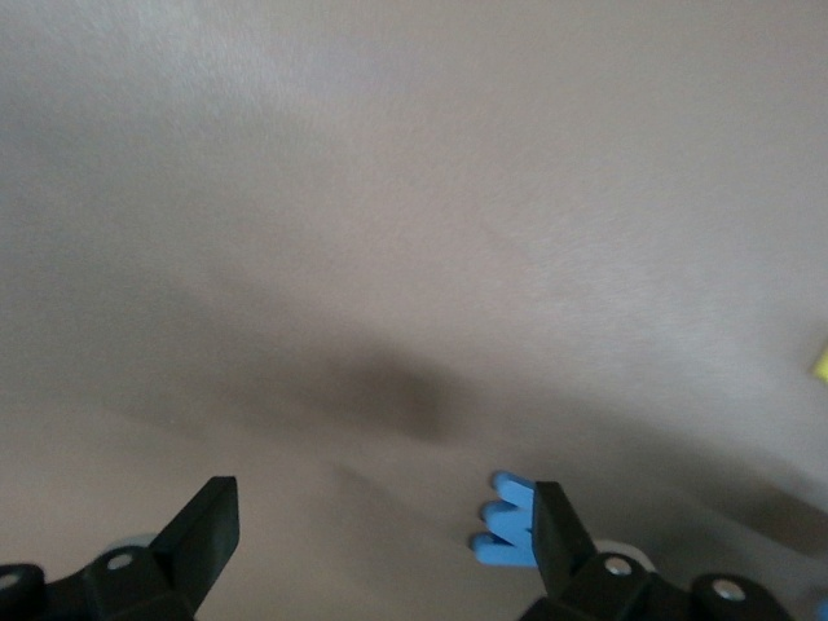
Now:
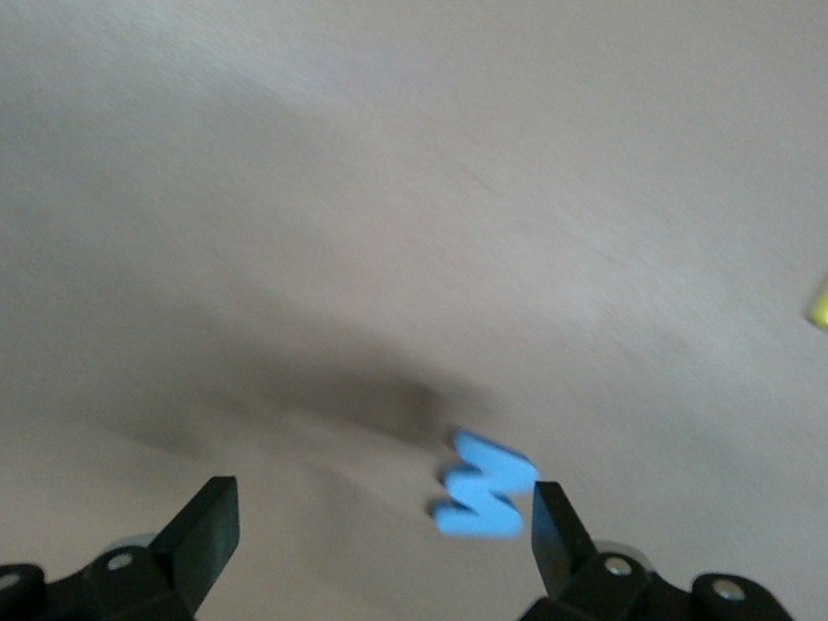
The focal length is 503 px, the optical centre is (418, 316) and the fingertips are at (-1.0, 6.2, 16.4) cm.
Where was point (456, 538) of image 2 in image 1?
[494, 567]
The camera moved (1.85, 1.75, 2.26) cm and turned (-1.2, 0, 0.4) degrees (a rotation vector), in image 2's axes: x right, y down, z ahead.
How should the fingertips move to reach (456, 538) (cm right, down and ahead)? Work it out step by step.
Same point in image 1: (494, 567)
Lens distortion: small
Without the rotation = (494, 567) rotated by (1.2, 0, -0.4) degrees = (495, 553)
Shift in x = 495 - 456 = 39 px
Pixels from centre = 495 - 418 = 77 px
Depth = (focal length * move right - pixels from centre * move ahead) / shift = (503 * 1.85 - 77 * 2.26) / 39 = (930.55 - 174.02) / 39 = 756.53 / 39 = 19.4 cm
Right of the camera = (x - centre x) * depth / focal length = (456 - 418) * 19.4 / 503 = 1.5 cm
Down from the camera = (y - centre y) * depth / focal length = (538 - 316) * 19.4 / 503 = 8.6 cm
From the fingertips = (right, down, depth) - fingertips = (1.5, 8.6, 19.4) - (-1.0, 6.2, 16.4) = (2.5, 2.4, 3.0) cm
Would the fingertips close on that exact spot? no
